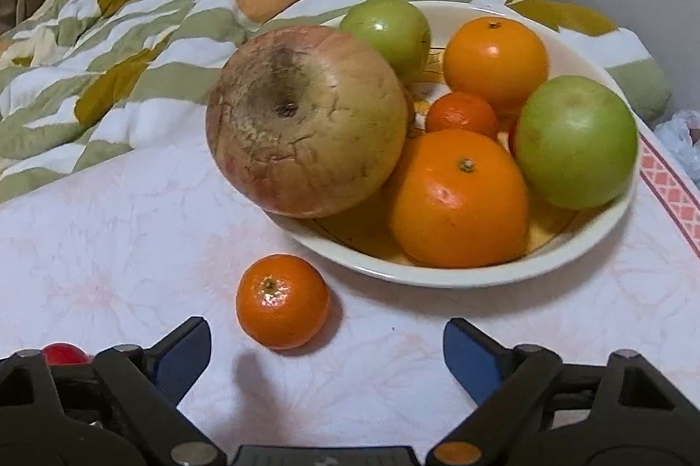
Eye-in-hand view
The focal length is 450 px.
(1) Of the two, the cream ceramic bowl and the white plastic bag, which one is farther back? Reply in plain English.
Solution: Of the cream ceramic bowl and the white plastic bag, the one sitting further away is the white plastic bag.
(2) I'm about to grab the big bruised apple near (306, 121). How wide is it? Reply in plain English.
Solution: The big bruised apple near (306, 121) is approximately 7.0 centimeters in width.
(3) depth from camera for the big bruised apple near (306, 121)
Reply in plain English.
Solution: The estimated depth of the big bruised apple near (306, 121) from the camera is 14.0 centimeters.
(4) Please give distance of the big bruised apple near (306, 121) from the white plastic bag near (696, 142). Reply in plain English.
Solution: The estimated distance from the white plastic bag near (696, 142) to the big bruised apple near (306, 121) is 68.8 centimeters.
